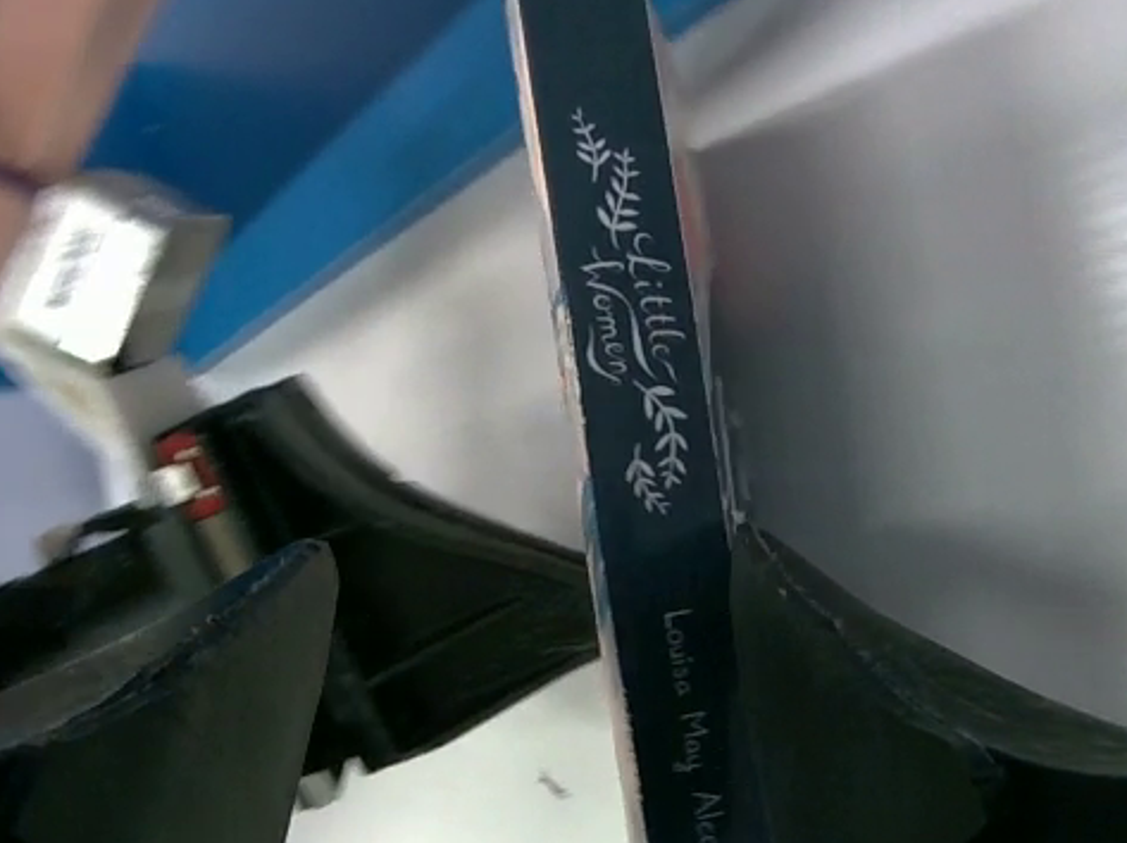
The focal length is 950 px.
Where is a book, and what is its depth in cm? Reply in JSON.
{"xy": [630, 251], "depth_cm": 14.2}
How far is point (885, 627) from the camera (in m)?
0.100
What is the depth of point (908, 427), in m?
0.210
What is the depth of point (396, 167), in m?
0.359
